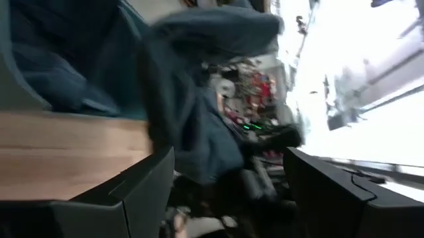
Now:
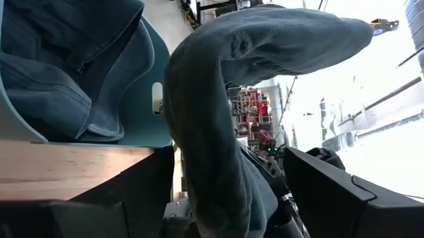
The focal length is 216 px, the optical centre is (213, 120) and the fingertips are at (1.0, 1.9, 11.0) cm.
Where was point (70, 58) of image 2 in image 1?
[65, 46]
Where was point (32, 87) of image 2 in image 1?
[36, 69]
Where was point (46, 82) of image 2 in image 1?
[46, 65]
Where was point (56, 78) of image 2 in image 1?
[54, 61]
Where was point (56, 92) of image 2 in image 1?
[54, 72]
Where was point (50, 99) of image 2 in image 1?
[50, 78]
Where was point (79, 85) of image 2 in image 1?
[74, 67]
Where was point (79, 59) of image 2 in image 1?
[72, 46]
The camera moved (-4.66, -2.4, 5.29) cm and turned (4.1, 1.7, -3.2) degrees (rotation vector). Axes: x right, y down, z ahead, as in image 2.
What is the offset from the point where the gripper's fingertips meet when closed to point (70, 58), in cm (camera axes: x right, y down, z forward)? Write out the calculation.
In image 1: (65, 46)
Lens distortion: small
Without the rotation = (65, 46) rotated by (-4.1, -1.7, 3.2) degrees = (63, 53)
Parallax in x = 63 - 70 = -7 px, too small to triangulate
Depth by eye ≈ 26.8 cm
Right of the camera ≈ -18.0 cm
Down from the camera ≈ -7.9 cm
From the fingertips = (right, down, depth) - fingertips = (-18.0, -7.9, 26.8) - (1.0, 1.9, 11.0) = (-19.0, -9.8, 15.8) cm
Between the fingers? no
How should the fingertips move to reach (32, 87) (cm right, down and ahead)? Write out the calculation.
In image 1: (36, 69)
Lens distortion: small, but the point shifts too little to triangulate reliably
Depth by eye ≈ 19.4 cm
Right of the camera ≈ -16.5 cm
Down from the camera ≈ -3.1 cm
From the fingertips = (right, down, depth) - fingertips = (-16.5, -3.1, 19.4) - (1.0, 1.9, 11.0) = (-17.5, -5.0, 8.4) cm
Between the fingers? no
